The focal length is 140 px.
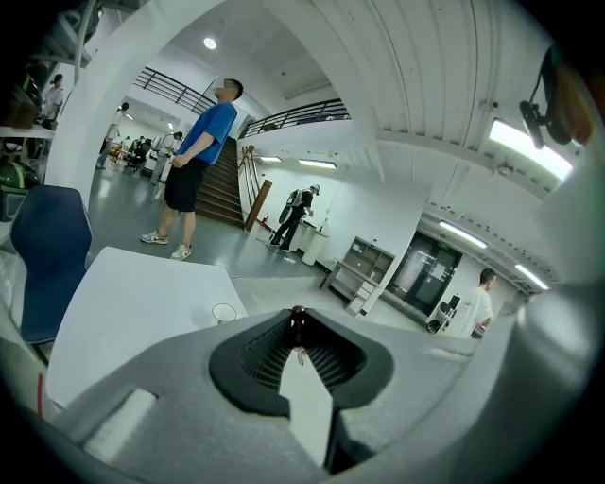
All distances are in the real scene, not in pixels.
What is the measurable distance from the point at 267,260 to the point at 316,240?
1.223 m

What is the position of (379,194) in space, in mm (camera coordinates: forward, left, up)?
(2855, -1758, 1030)

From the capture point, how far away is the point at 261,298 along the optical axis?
1.766 metres

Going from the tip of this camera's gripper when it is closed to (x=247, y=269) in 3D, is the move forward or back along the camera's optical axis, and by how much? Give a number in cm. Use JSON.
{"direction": "forward", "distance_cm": 161.7}

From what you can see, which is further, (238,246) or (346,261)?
(346,261)

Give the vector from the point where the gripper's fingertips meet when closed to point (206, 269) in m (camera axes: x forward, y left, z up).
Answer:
(0.572, 0.512, -0.105)

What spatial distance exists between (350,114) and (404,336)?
2370mm

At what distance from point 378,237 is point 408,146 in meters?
1.785

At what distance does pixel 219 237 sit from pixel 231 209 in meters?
1.373

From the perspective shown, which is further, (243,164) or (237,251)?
(243,164)

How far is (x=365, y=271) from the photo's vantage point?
271.2 centimetres

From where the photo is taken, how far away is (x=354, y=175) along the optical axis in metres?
3.270

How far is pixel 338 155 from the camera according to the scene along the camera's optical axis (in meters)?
3.161

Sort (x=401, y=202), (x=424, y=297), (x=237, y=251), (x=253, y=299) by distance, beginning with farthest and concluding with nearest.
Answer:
(x=424, y=297)
(x=401, y=202)
(x=237, y=251)
(x=253, y=299)

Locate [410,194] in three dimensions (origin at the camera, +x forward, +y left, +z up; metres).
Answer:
(2.482, -2.311, 0.972)

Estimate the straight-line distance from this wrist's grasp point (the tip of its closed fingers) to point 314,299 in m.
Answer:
2.519

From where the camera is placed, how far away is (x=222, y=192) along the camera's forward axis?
3.317 metres

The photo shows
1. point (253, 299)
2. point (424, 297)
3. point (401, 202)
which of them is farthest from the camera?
point (424, 297)

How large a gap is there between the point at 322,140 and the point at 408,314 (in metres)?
5.596

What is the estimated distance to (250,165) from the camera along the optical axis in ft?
14.151

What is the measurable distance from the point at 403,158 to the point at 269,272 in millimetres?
2985

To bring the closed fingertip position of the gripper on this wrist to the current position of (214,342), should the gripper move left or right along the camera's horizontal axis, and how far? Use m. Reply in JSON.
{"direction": "left", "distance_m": 0.046}

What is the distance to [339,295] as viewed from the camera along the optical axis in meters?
2.976

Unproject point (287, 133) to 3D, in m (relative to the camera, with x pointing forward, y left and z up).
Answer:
(3.182, 0.320, 2.763)

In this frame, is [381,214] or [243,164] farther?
[243,164]

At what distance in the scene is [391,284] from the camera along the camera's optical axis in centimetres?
445.4

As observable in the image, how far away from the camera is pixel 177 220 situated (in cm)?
186.3
